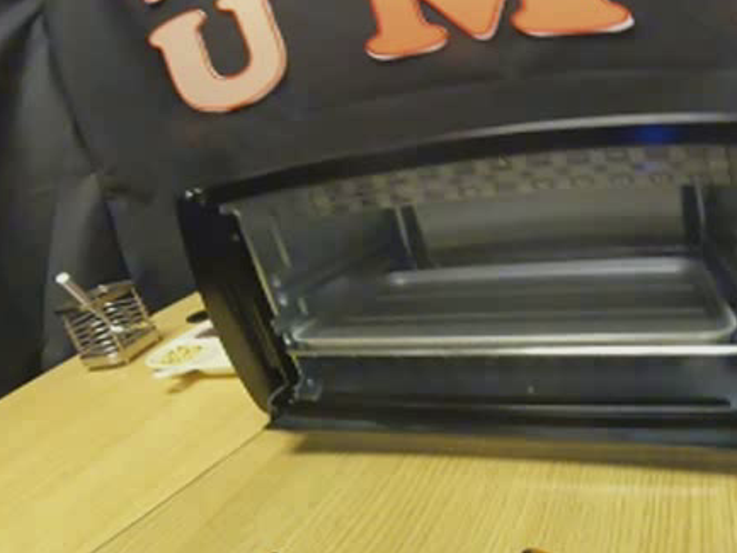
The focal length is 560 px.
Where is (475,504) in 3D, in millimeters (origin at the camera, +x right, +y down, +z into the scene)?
(54, 130, 254)

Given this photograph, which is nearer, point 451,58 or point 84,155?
point 451,58

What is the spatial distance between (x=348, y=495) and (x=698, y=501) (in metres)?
0.187

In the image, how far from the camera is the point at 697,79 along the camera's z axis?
59.9cm

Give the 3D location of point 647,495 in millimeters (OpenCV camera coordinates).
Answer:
(136, 118, 226)

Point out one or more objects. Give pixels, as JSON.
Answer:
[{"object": "small wire holder", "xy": [106, 324]}, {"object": "toaster oven", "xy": [560, 276]}]

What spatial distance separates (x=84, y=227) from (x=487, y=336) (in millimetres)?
1093

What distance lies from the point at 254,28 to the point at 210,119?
21.9cm

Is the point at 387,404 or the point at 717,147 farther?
the point at 387,404

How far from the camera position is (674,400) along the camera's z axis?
0.788ft

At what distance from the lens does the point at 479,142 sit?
229mm

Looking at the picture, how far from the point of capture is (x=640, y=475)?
9.47 inches

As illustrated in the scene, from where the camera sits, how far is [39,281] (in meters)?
1.035

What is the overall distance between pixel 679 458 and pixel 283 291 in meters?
0.250

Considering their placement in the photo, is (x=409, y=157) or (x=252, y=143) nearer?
(x=409, y=157)

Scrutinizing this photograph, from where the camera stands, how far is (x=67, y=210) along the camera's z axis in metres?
1.090

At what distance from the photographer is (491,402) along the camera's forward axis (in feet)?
0.931

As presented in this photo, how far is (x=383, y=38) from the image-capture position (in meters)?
0.778
